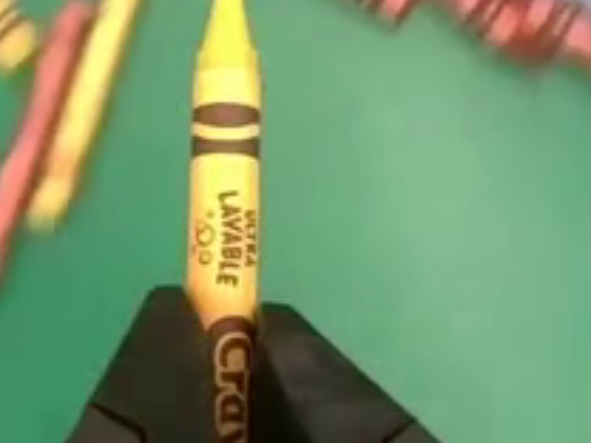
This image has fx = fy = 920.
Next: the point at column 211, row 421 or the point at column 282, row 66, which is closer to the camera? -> The point at column 211, row 421
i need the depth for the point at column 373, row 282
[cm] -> 24.4 cm
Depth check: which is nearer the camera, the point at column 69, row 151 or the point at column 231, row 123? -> The point at column 231, row 123
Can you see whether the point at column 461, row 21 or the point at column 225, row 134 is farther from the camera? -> The point at column 461, row 21
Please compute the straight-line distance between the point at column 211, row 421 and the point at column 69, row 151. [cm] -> 17.8 cm
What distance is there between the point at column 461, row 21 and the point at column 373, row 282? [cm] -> 7.4 cm
